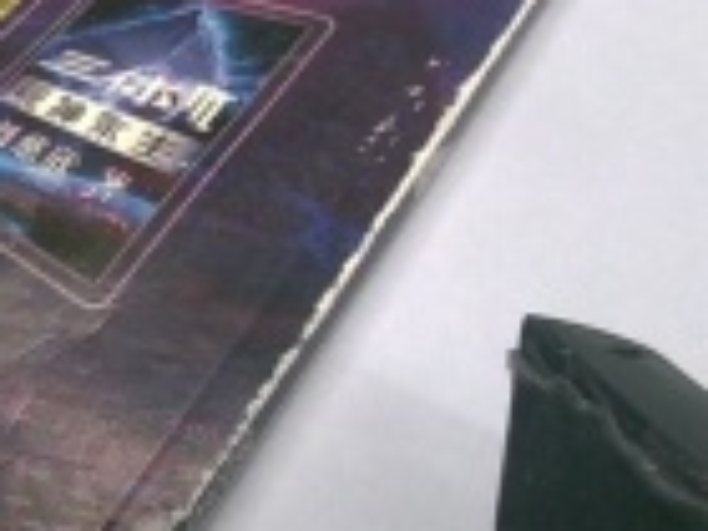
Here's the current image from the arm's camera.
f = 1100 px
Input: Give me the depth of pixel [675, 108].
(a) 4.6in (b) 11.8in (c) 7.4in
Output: c
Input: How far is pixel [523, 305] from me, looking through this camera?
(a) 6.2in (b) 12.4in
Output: a
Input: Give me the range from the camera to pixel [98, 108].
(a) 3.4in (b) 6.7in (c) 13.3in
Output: b
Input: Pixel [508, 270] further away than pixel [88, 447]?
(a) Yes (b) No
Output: a
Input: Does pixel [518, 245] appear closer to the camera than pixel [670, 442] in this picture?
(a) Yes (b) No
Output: b
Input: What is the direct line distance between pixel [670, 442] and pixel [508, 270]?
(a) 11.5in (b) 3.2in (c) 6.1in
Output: b
